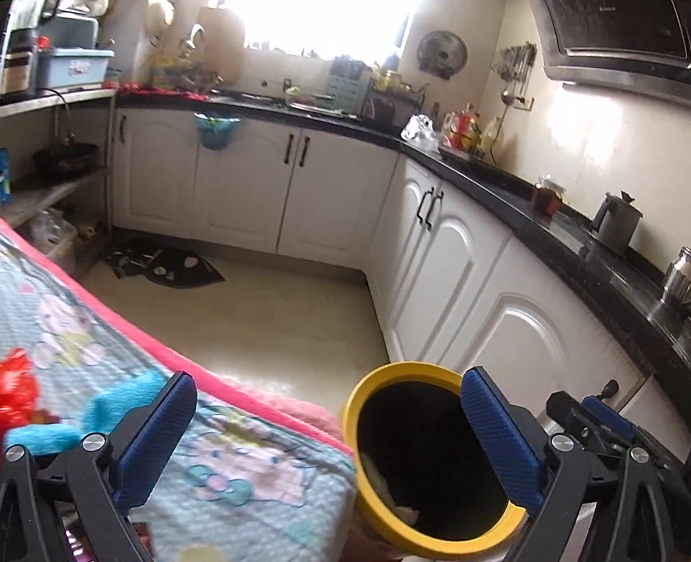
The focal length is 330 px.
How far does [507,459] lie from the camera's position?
7.5cm

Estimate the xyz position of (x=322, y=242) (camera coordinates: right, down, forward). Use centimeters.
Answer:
(-10.4, -17.6, 146.8)

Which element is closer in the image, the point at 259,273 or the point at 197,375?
the point at 197,375

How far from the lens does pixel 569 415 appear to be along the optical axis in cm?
14.8

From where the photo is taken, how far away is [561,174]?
3.450ft

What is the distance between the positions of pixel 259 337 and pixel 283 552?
1.014 m

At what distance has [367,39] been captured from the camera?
149.3 cm

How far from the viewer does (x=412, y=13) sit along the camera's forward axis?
4.504 ft

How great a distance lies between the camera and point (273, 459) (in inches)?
8.83

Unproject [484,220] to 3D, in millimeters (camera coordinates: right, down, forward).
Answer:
(313, -137, 677)

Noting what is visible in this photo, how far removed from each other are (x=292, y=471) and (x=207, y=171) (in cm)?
128.7

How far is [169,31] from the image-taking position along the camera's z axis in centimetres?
119.1

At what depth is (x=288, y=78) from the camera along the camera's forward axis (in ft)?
4.975

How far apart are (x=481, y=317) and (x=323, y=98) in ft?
4.428

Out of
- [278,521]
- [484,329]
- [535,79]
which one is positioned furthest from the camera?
[535,79]

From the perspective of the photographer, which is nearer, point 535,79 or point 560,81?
point 560,81

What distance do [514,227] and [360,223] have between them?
94.0 centimetres

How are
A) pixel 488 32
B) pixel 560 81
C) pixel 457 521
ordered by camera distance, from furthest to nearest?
pixel 488 32 → pixel 560 81 → pixel 457 521

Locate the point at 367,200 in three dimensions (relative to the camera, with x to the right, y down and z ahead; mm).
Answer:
(95, -349, 1373)

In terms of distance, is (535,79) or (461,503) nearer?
(461,503)

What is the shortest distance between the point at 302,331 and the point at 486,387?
1174mm

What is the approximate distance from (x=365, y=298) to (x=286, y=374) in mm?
624

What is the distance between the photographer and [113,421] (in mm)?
168
